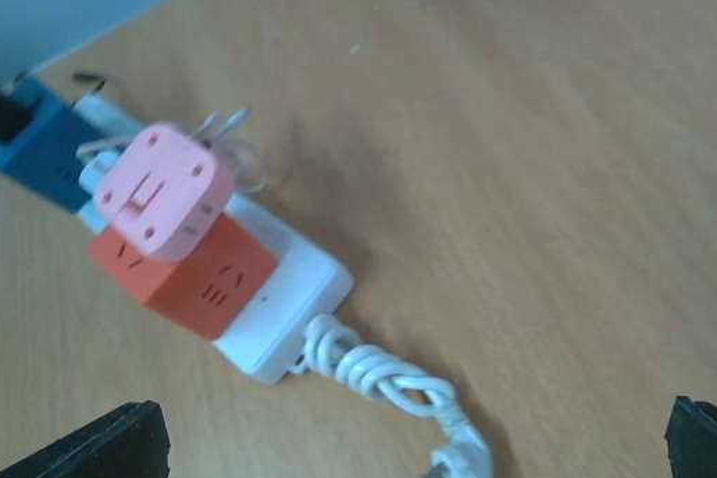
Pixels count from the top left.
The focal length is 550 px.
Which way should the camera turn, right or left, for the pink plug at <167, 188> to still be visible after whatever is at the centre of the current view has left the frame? left
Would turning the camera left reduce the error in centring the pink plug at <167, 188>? yes
